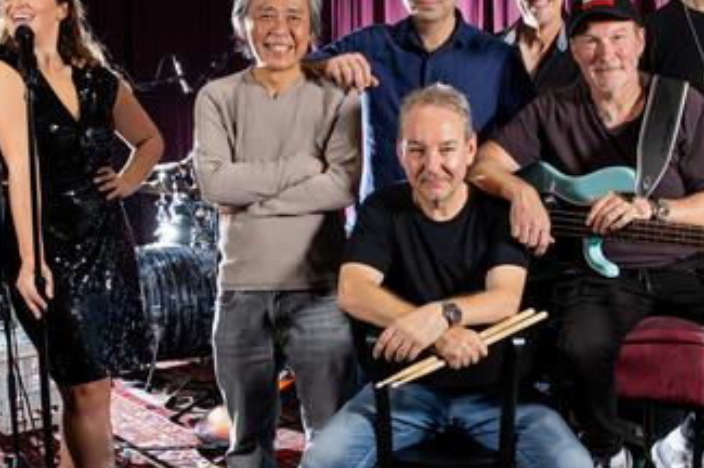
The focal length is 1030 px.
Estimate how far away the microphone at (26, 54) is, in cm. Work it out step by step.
Edges: (22, 25), (31, 83)
Physical size across the view ≈ 13.2 cm
Apparent size = √((31 − 22)² + (83 − 25)²) = 59 px
Distance from the camera = focal length × physical size ÷ apparent size = 1030 × 13.2 ÷ 59 = 230.4 cm
